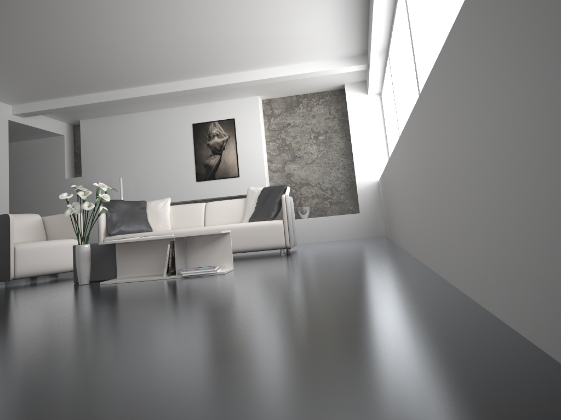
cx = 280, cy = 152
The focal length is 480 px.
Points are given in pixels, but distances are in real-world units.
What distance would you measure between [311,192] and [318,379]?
7.07 metres

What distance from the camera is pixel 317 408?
0.82m

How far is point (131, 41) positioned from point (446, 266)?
4418 millimetres

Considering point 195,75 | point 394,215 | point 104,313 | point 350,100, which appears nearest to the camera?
point 104,313

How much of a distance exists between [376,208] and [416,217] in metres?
4.54

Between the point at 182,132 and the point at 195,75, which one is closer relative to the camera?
the point at 195,75

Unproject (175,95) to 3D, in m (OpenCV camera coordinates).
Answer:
(-1.55, -0.84, 7.13)

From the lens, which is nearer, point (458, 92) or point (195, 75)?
point (458, 92)

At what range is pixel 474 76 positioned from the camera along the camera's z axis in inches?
51.4

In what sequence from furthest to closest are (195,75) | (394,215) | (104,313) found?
1. (195,75)
2. (394,215)
3. (104,313)

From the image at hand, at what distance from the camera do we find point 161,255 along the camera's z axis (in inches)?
154

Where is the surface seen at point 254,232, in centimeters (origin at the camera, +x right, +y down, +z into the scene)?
(-29, 90, 540)

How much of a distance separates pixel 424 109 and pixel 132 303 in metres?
1.71

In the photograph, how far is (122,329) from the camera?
1725 millimetres

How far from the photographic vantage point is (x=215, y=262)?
152 inches

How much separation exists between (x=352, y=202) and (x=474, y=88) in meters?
6.69

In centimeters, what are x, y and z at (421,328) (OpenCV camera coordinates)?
(39, 48, 132)

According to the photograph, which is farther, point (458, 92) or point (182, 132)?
point (182, 132)

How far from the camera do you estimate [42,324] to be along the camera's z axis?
203 cm

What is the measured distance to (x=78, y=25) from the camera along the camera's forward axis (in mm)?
4875

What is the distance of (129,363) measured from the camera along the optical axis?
1242mm

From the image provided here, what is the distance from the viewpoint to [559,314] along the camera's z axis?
909 millimetres

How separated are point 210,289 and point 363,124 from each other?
5500mm
